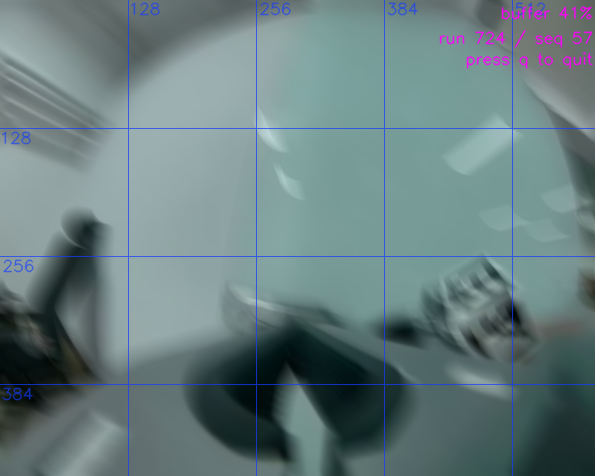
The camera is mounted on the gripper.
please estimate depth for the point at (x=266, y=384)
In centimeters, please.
7.5
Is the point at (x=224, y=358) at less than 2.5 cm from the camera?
no
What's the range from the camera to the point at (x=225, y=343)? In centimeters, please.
7.4
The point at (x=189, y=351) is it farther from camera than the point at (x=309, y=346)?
no
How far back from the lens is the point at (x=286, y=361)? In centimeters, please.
9.5
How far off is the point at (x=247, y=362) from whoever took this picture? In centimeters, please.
6.7
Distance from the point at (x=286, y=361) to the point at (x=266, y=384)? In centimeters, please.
2.2
